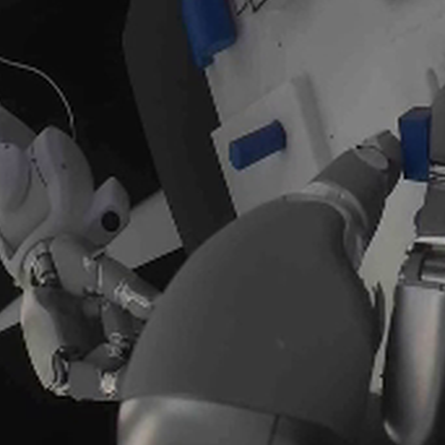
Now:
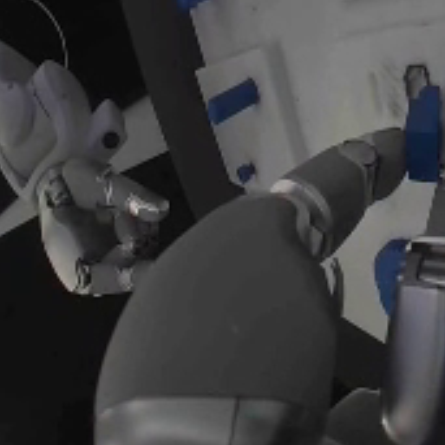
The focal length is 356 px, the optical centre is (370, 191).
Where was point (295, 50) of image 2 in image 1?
[329, 78]
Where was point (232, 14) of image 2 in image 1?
[254, 56]
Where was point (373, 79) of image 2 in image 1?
[432, 76]
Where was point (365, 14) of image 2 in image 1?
[417, 9]
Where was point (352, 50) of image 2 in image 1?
[405, 50]
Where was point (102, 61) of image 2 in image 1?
[112, 158]
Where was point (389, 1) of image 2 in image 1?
out of view
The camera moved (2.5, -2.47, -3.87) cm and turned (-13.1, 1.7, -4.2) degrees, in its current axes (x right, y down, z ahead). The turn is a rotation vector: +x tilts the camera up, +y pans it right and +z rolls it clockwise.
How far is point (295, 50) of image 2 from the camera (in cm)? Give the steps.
In image 1: (329, 78)
Lens distortion: too large to triangulate
Depth ≈ 22.1 cm
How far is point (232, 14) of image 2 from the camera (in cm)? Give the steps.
In image 1: (254, 56)
Lens distortion: too large to triangulate
Depth ≈ 25.6 cm
